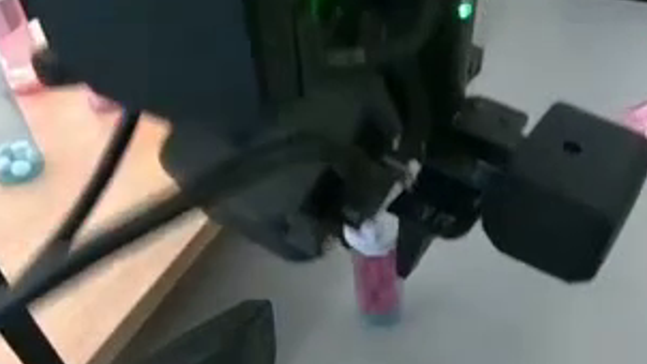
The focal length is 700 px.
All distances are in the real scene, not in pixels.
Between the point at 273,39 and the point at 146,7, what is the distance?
0.023m

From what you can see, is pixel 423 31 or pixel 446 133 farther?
pixel 446 133

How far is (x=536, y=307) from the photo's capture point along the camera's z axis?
0.324m

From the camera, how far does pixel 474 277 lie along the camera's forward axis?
13.41 inches

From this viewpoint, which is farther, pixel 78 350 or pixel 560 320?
pixel 560 320

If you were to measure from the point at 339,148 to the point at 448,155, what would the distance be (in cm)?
6.3

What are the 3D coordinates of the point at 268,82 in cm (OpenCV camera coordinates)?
(-0.9, -1.8, 13.1)

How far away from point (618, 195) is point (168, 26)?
13.7 cm

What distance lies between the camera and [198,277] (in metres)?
0.357

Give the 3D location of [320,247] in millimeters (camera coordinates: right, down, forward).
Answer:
(0, 18, 188)

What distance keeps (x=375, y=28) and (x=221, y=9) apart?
7.3 cm

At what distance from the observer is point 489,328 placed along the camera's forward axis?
318 millimetres

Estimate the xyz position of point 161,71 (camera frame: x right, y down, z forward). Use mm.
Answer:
(-30, -21, 139)

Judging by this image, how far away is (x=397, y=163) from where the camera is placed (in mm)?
201

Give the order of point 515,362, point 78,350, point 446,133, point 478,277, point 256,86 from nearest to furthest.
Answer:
point 256,86 < point 446,133 < point 78,350 < point 515,362 < point 478,277

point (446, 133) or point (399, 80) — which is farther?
point (446, 133)

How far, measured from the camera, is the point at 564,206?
19.8cm

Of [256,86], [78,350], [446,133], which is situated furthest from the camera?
[78,350]

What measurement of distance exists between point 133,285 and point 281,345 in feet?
0.234

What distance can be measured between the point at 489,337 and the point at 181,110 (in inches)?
8.57

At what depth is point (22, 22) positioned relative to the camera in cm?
38.3

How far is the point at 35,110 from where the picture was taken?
1.283 ft

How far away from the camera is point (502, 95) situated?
1.463 feet
